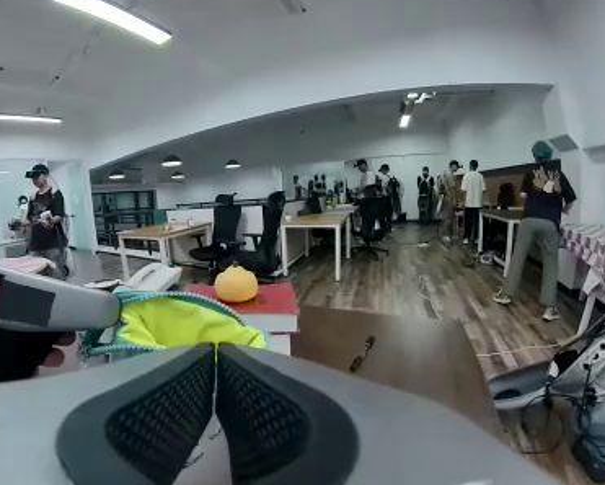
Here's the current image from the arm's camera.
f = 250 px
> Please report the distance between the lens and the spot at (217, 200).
3089 mm
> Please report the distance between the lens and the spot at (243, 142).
5131 mm
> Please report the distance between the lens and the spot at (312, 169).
5653 mm
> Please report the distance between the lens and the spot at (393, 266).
3631 mm
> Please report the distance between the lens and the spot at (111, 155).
3714 mm
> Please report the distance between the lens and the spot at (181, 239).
3070 mm
